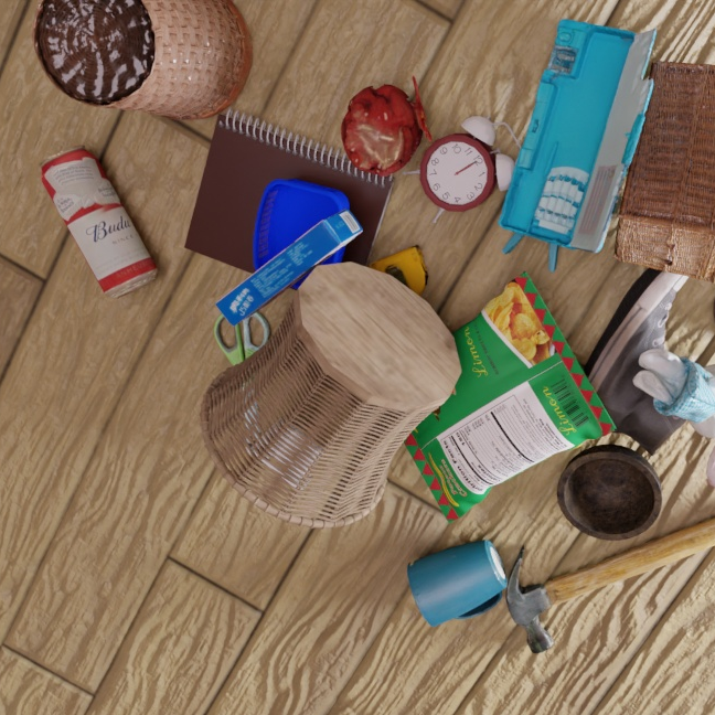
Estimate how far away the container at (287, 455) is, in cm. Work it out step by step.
Edge pixels: (256, 434), (313, 466)
True span ~ 7.8 cm
Span in pixels = sqrt((313 - 256)**2 + (466 - 434)**2) = 65 px
Focal length ~ 1010 px
Depth = focal length * true span / span in pixels = 1010 * 7.8 / 65 = 121.2 cm
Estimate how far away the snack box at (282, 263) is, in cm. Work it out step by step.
Edge pixels: (221, 315), (355, 217)
True span ~ 17.4 cm
Span in pixels = sqrt((355 - 221)**2 + (315 - 217)**2) = 166 px
Depth = focal length * true span / span in pixels = 1010 * 17.4 / 166 = 105.9 cm
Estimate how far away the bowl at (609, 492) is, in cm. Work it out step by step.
Edge pixels: (556, 492), (661, 492)
True span ~ 12.4 cm
Span in pixels = 661 - 556 = 105 px
Depth = focal length * true span / span in pixels = 1010 * 12.4 / 105 = 119.3 cm
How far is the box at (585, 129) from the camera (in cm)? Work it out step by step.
Edge pixels: (623, 30), (550, 269)
True span ~ 25.6 cm
Span in pixels = sqrt((623 - 550)**2 + (269 - 30)**2) = 250 px
Depth = focal length * true span / span in pixels = 1010 * 25.6 / 250 = 103.4 cm
